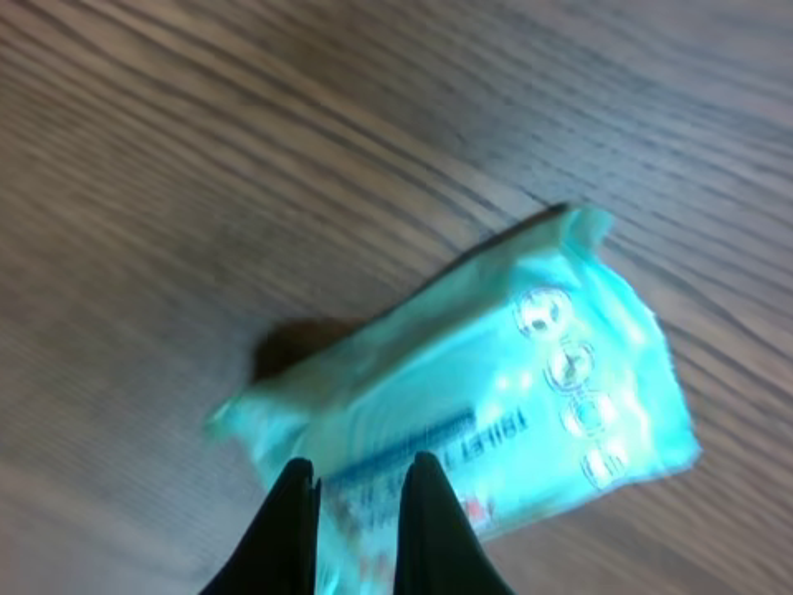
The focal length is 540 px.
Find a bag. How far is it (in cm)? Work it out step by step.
Location: (509, 377)
Edge pixels: (401, 304), (502, 531)
Size in the image = √((502 − 401)² + (531 − 304)²) = 248 px
True size ≈ 6.8 cm
Depth = focal length × true size / size in the image = 540 × 6.8 / 248 = 14.8 cm
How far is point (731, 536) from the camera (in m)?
0.16
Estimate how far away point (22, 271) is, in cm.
17.7
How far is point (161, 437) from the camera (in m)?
0.18
